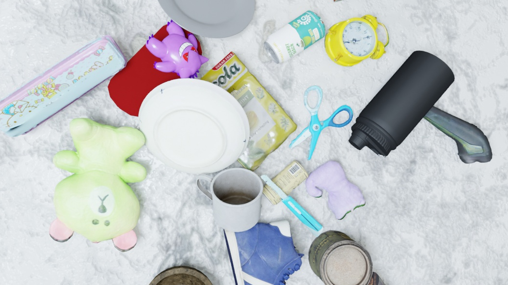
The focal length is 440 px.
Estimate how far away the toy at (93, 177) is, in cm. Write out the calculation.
Edge pixels: (96, 121), (96, 242)
Physical size parallel to the image plane ≈ 19.4 cm
Size in the image = 242 − 121 = 121 px
Distance = focal length × physical size / size in the image = 440 × 19.4 / 121 = 70.5 cm
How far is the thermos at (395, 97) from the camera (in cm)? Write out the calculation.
Edge pixels: (438, 57), (358, 149)
Physical size parallel to the image plane ≈ 21.2 cm
Size in the image = √((438 − 358)² + (149 − 57)²) = 122 px
Distance = focal length × physical size / size in the image = 440 × 21.2 / 122 = 76.5 cm
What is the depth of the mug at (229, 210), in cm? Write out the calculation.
Edge pixels: (197, 186), (263, 186)
Physical size parallel to the image plane ≈ 10.9 cm
Size in the image = 263 − 197 = 66 px
Distance = focal length × physical size / size in the image = 440 × 10.9 / 66 = 72.7 cm
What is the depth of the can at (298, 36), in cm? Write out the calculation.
Edge pixels: (269, 54), (321, 20)
Physical size parallel to the image plane ≈ 11.0 cm
Size in the image = √((321 − 269)² + (54 − 20)²) = 62 px
Distance = focal length × physical size / size in the image = 440 × 11.0 / 62 = 78.1 cm
